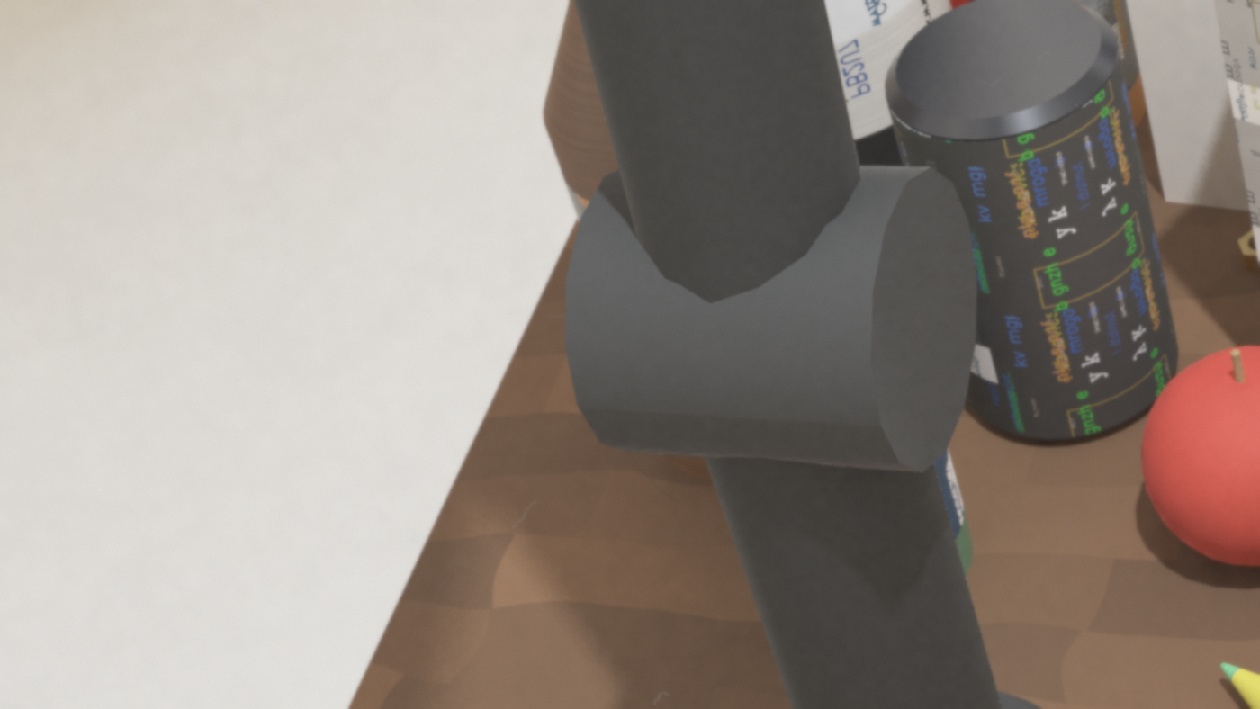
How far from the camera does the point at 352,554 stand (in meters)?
1.895

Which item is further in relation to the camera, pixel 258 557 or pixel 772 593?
pixel 258 557

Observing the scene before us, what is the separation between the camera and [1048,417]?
85.1 centimetres

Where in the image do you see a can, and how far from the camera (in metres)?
[1043, 210], 0.801 metres

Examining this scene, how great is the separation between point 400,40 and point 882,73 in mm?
1467

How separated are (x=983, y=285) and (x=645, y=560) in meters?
0.135

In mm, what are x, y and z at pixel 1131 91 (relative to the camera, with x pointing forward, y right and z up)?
(959, 166, 87)

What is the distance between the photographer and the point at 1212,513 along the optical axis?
2.541 feet

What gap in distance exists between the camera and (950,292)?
2.040 ft

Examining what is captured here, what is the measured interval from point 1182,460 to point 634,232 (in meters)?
0.230

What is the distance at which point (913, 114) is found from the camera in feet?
2.623

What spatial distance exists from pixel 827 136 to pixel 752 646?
28.1cm

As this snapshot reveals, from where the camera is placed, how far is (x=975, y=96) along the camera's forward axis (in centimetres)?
79.5

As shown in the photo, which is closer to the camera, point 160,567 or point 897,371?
point 897,371

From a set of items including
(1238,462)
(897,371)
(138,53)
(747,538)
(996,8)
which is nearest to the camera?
(897,371)

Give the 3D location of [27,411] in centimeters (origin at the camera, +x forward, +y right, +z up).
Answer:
(211.1, -44.0, -4.2)

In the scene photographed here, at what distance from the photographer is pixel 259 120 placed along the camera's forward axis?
2.324 meters

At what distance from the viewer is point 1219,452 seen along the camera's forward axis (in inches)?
30.31
